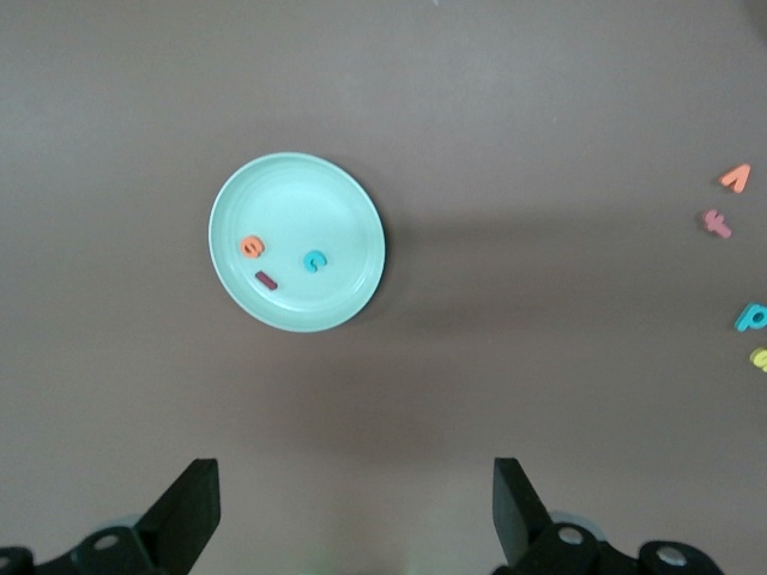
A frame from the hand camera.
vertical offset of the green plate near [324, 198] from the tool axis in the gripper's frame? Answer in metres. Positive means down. -0.134
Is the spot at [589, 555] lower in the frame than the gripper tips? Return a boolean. True
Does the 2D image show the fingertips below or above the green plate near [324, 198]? Below
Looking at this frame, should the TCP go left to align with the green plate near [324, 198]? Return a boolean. True
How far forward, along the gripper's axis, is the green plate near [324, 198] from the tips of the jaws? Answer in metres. 0.351
